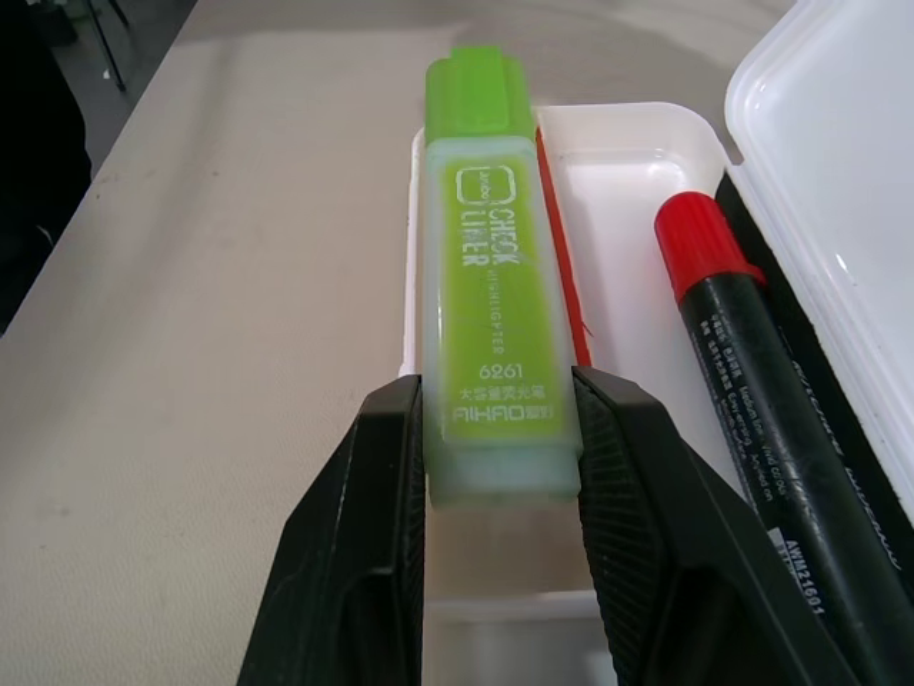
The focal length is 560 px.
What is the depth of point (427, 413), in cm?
9.2
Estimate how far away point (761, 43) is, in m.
0.159
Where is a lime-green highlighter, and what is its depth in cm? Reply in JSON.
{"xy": [500, 413], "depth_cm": 8.9}
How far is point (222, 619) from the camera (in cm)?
11.4
